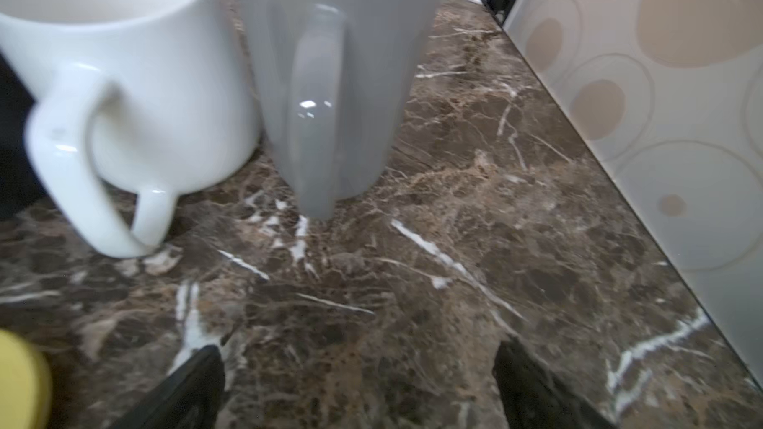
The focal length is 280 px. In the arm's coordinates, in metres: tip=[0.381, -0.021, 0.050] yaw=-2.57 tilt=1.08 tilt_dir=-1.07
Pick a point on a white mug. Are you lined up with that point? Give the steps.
White mug: at (110, 30)
Where the gripper would land if it went straight down: (346, 370)
Error right in the image ≈ -0.086 m
Error up in the image ≈ 0.083 m
Image right, in the arm's axes = (cos(yaw), sin(yaw)) = (cos(-2.57), sin(-2.57)) = (-0.841, -0.541)
Image up, in the arm's axes = (-sin(yaw), cos(yaw)) = (0.541, -0.841)
Move = error right · image right + error up · image up = -0.086 · (-0.841, -0.541) + 0.083 · (0.541, -0.841) = (0.117, -0.023) m
Target = tip + move = (0.381, -0.021) + (0.117, -0.023) = (0.498, -0.044) m
Distance to move = √(0.117² + (-0.023)²) = 0.119 m
Lined up (within 0.02 m)? 0.119 ≥ 0.02, so no
